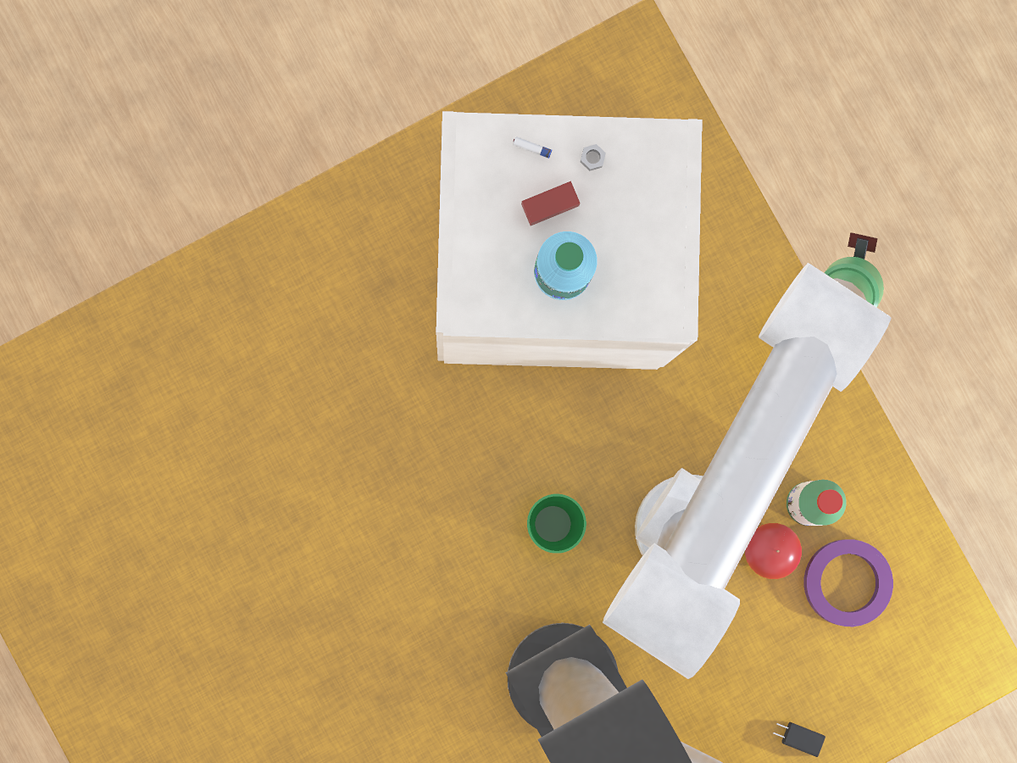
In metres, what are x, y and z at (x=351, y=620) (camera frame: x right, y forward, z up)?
(-0.204, 2.867, -0.311)

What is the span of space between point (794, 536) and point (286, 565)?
659 mm

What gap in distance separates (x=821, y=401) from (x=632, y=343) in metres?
0.232

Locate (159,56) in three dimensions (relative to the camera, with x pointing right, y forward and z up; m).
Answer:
(-0.578, 3.661, 0.539)

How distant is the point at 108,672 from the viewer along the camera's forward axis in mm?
2854

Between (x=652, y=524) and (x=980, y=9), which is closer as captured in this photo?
(x=652, y=524)

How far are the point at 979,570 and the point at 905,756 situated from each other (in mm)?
328

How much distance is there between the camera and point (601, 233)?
8.215ft

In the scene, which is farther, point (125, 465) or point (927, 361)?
point (927, 361)

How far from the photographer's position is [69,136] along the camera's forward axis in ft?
11.969

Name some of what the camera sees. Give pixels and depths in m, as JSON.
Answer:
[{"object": "charger", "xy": [803, 738], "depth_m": 2.848}, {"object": "nut", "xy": [592, 149], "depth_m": 2.498}]

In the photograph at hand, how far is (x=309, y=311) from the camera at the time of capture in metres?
2.894

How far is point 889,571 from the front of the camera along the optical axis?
2866 mm

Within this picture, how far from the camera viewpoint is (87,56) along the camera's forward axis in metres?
3.658

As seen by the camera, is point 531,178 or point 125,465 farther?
point 125,465

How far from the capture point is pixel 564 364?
285.3cm

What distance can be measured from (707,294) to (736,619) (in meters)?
0.427

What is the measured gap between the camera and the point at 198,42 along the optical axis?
366.5cm
